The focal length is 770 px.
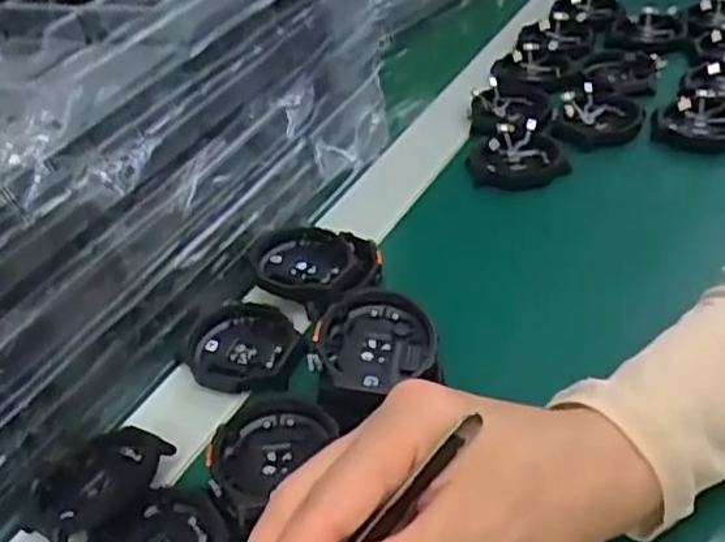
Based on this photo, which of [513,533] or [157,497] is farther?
[157,497]

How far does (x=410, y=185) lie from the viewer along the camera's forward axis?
0.520 metres

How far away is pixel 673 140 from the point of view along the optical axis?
0.450 metres

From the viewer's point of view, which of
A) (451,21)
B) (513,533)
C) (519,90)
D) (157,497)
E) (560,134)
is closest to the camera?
(513,533)

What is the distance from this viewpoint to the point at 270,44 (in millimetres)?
370

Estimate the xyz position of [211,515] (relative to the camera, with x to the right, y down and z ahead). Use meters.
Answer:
(-0.055, 0.089, 0.278)

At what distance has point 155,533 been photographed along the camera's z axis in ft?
0.920

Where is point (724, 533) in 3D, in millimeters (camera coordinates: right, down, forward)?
(118, 86, 250)

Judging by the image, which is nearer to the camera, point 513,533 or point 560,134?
point 513,533

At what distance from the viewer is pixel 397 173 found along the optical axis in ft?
1.692

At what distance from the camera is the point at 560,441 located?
227mm

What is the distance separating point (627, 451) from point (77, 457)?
211 mm

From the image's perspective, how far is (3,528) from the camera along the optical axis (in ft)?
0.944

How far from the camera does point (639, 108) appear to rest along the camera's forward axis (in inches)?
18.89

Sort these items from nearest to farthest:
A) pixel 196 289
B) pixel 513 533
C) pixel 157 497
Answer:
pixel 513 533 < pixel 157 497 < pixel 196 289

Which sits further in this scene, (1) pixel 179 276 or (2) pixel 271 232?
(2) pixel 271 232

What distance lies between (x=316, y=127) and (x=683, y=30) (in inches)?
12.23

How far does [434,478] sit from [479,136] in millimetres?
300

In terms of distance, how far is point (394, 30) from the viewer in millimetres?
634

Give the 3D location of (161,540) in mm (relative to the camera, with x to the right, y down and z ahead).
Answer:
(-73, 98, 278)

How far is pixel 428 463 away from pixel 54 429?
0.600 ft

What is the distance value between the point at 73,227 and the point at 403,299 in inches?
5.38

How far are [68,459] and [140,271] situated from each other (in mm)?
83
